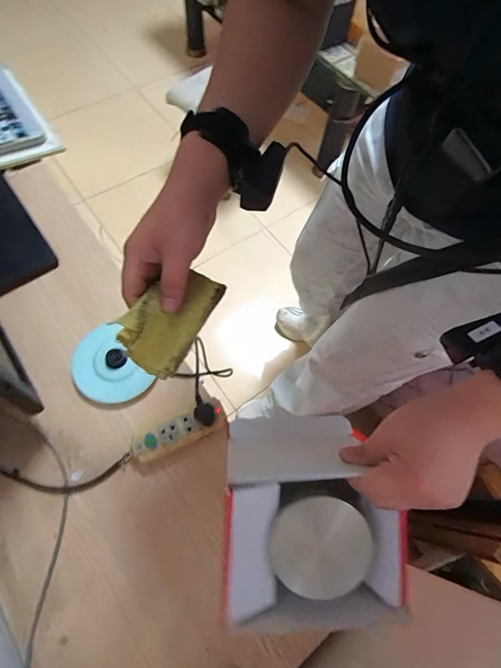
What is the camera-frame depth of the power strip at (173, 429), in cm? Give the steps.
Edges: (131, 457), (222, 408)
Real span parallel to the image plane ~ 17.0 cm
Span in the image = sqrt((222 - 131)**2 + (457 - 408)**2) = 103 px
Focal length ~ 350 px
Distance = focal length * real span / span in the image = 350 * 17.0 / 103 = 57.8 cm
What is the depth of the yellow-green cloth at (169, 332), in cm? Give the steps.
Edges: (195, 271), (137, 365)
Real span parallel to the image plane ~ 9.8 cm
Span in the image = sqrt((195 - 137)**2 + (365 - 271)**2) = 110 px
Distance = focal length * real span / span in the image = 350 * 9.8 / 110 = 31.2 cm
